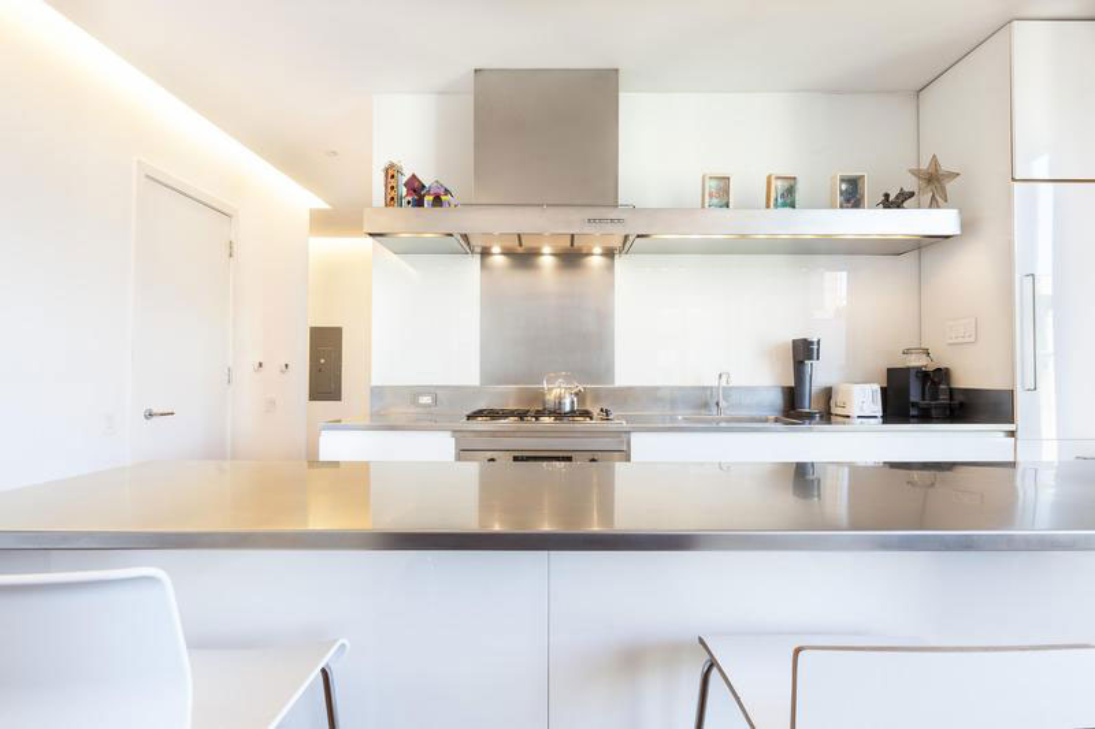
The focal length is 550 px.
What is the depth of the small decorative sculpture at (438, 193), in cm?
267.2
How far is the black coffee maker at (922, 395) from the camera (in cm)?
276.8
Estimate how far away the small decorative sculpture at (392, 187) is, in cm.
272.3
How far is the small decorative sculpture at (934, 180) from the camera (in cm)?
267.8
